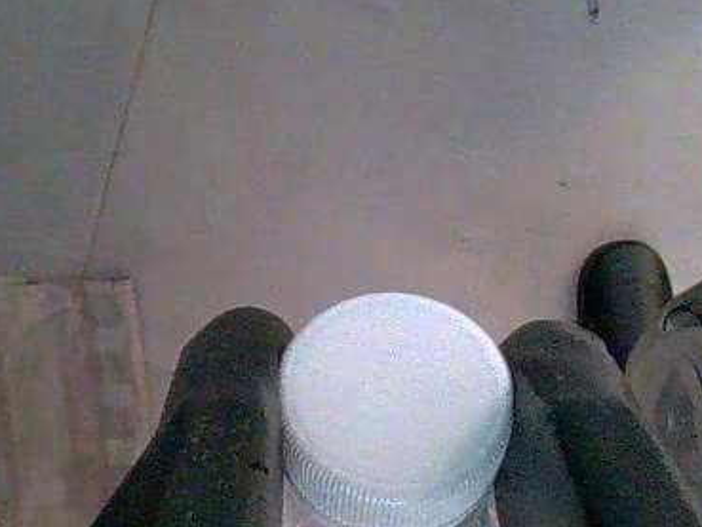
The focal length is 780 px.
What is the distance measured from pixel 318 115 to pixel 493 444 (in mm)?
562

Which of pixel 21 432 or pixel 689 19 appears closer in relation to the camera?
pixel 689 19

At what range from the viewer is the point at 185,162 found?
643 millimetres

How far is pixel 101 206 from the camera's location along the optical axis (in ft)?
2.153

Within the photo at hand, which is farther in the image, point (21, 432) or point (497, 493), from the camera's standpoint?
point (21, 432)

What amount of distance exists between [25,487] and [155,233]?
0.269 metres

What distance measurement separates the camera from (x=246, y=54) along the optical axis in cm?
62.7

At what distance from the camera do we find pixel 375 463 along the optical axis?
0.259ft

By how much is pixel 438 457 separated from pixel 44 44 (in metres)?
0.653

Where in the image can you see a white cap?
(398, 402)

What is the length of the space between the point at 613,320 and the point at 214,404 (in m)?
0.563

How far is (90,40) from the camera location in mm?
637

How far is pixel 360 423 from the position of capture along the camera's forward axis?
0.266 ft

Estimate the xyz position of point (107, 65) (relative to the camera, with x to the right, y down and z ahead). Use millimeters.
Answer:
(-202, -164, 639)

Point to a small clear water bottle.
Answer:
[389,508]

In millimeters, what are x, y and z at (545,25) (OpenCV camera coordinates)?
(148, -181, 598)

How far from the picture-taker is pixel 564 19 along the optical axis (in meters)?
0.596

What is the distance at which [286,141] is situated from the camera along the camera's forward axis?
0.632 meters

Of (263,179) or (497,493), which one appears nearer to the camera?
(497,493)
